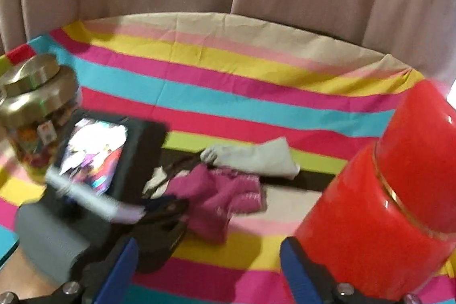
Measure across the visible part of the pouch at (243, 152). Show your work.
Real size ≈ 12.1 cm
Edges: (204, 149), (293, 158)
Apparent size = sqrt((293 - 204)^2 + (158 - 149)^2) = 89 px
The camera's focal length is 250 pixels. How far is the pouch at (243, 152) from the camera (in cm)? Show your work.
Distance from the camera = focal length * real size / apparent size = 250 * 12.1 / 89 = 34.0 cm
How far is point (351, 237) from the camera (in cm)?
13.7
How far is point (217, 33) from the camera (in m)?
0.444
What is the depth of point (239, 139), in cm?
40.6
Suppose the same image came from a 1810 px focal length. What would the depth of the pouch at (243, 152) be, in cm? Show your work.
Distance from the camera = focal length * real size / apparent size = 1810 * 12.1 / 89 = 246.1 cm
